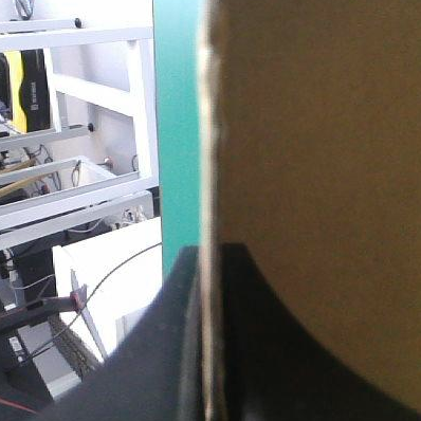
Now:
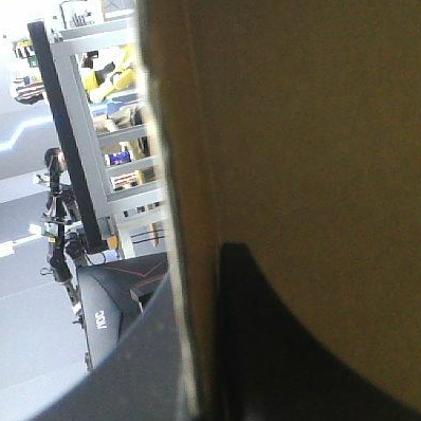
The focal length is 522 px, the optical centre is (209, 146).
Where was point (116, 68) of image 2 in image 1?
out of view
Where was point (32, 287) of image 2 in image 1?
out of view
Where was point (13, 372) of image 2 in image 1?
out of view
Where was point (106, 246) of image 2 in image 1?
out of view
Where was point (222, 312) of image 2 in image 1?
on the gripper
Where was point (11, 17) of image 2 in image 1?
out of view
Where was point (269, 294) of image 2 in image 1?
on the gripper
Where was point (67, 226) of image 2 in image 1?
out of view
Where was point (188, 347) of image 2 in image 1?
on the gripper
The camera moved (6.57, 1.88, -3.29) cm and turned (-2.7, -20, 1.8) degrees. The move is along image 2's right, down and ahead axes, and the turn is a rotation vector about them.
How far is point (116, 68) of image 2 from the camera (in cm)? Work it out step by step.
Same point in image 1: out of view, so can't triangulate
Estimated depth ~ 401.2 cm
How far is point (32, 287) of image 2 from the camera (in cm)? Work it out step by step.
Same point in image 1: out of view, so can't triangulate
Estimated depth ~ 431.3 cm
